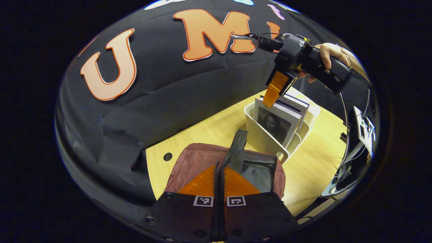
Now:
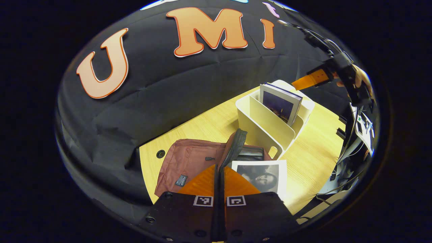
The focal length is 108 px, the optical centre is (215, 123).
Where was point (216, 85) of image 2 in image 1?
[224, 90]
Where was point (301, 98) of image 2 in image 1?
[308, 104]
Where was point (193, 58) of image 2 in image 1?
[202, 62]
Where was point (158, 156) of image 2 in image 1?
[165, 158]
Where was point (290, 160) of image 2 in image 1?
[295, 165]
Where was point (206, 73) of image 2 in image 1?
[214, 78]
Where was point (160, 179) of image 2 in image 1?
[170, 181]
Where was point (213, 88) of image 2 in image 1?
[220, 92]
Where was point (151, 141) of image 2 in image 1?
[157, 144]
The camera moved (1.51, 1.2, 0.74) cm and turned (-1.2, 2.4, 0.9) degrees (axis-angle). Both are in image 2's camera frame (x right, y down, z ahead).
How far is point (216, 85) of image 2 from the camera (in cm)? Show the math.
Same point in image 1: (224, 90)
Lens distortion: too large to triangulate
Depth ≈ 53.2 cm
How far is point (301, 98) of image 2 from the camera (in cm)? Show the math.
Same point in image 1: (308, 104)
Lens distortion: too large to triangulate
Depth ≈ 24.4 cm
